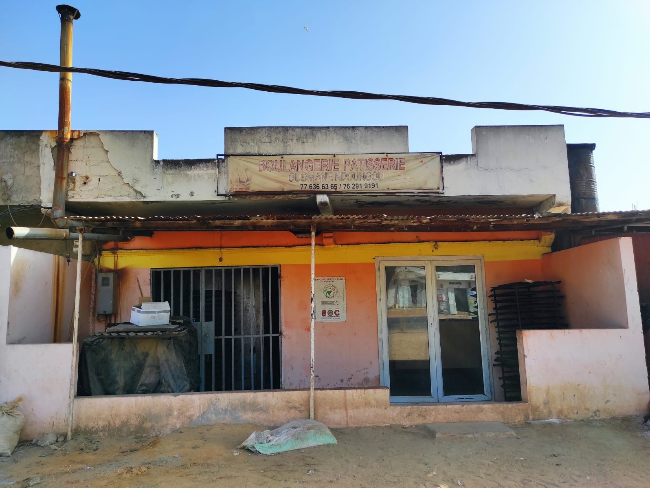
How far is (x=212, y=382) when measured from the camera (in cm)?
728

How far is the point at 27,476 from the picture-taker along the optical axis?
174 inches

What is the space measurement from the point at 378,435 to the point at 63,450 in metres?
3.57

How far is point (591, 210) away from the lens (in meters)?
7.98

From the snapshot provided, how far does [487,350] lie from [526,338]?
174 centimetres

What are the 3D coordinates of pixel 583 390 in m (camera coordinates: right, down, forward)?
(3.23, 1.83, 5.66)

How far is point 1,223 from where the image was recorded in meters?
7.57

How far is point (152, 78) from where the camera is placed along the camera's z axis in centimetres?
426

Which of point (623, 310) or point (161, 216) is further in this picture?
point (161, 216)

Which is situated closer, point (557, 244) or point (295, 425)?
point (295, 425)

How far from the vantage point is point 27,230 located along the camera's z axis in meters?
5.52

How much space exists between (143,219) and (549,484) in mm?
5216

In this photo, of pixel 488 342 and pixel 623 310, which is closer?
pixel 623 310

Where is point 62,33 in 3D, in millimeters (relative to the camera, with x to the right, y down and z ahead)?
(-4121, -3305, 7102)

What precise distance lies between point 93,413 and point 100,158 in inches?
145

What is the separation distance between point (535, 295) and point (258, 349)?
4.57 meters

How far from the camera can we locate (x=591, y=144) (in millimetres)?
8254

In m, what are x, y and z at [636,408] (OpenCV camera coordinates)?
(3.87, 2.04, 5.62)

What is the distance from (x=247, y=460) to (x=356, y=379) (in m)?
2.95

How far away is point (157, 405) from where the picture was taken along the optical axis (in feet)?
18.2

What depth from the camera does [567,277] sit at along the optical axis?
7.04 meters
